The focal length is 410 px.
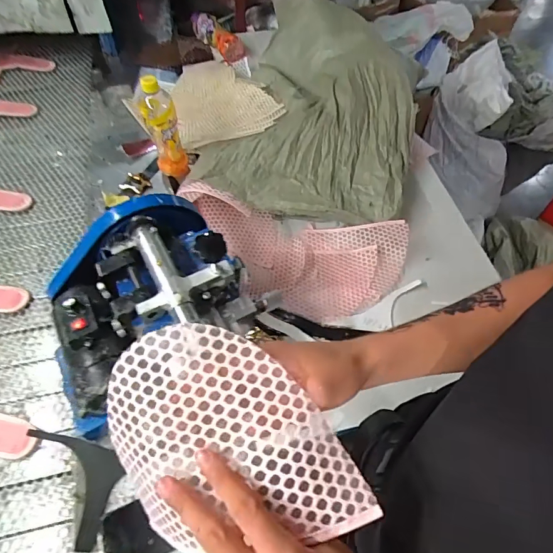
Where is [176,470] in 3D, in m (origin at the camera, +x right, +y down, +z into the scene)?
(-0.069, 0.133, 0.280)

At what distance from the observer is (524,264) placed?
137.4cm

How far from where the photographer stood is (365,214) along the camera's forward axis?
0.831m

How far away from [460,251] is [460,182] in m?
0.950

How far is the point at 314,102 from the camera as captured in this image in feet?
3.017

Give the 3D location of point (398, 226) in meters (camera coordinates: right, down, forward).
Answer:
(0.229, -0.094, 0.762)

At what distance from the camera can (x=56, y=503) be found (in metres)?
0.601

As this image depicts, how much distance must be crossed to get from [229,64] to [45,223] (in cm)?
64.3

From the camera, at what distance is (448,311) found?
1.213ft

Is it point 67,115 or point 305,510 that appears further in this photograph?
point 67,115

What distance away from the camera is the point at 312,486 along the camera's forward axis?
10.74 inches

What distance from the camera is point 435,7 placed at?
1398 mm

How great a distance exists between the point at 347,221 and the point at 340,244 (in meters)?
0.048

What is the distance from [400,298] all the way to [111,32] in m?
0.985

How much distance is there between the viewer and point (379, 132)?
902 mm

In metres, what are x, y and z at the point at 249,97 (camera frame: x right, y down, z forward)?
(-0.063, -0.425, 0.967)

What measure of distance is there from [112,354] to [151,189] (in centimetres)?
46.9

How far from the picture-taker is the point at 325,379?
11.83 inches

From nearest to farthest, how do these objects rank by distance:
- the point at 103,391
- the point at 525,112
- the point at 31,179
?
the point at 103,391 → the point at 31,179 → the point at 525,112

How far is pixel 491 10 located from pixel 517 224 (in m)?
1.184

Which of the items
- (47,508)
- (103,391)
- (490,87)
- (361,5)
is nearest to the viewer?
(103,391)

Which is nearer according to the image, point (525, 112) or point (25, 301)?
point (25, 301)

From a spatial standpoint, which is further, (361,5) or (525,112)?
(361,5)
